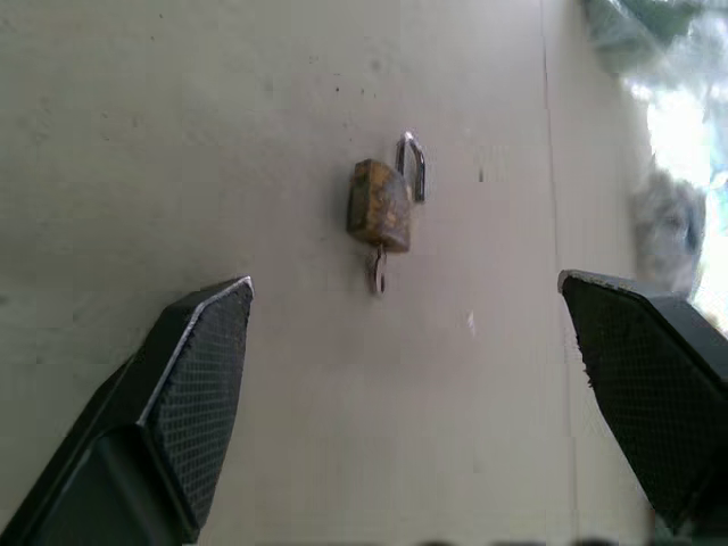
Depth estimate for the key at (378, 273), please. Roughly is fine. around 15 cm
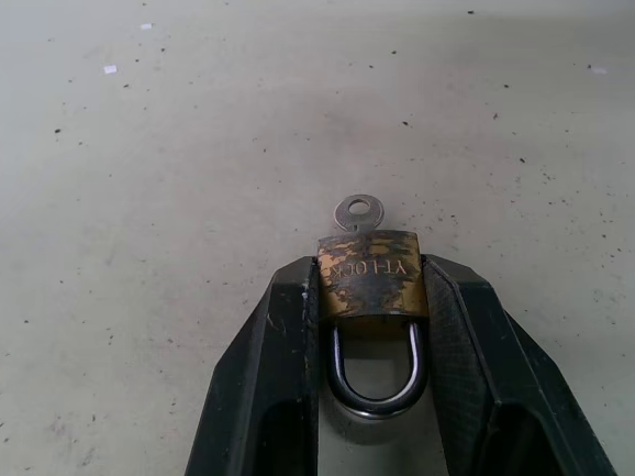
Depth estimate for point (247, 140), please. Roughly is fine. around 14 cm
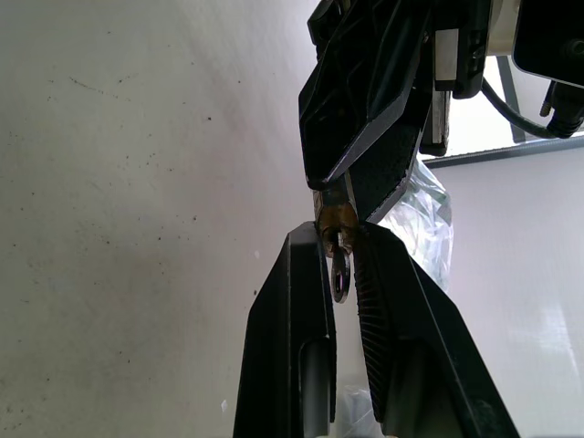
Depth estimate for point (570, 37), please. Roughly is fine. around 10 cm
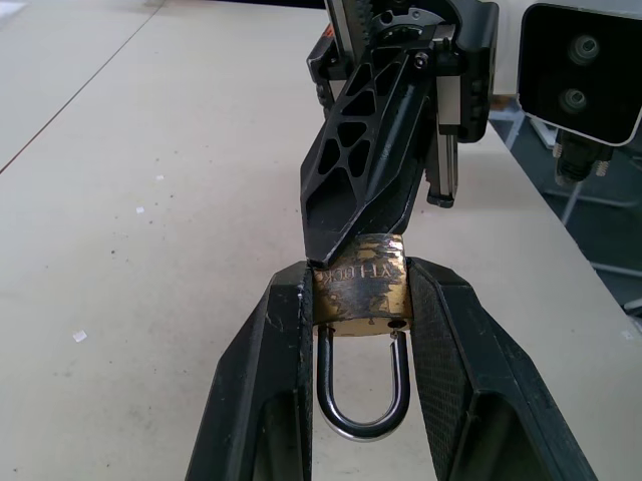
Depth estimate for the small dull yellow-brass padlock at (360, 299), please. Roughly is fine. around 9 cm
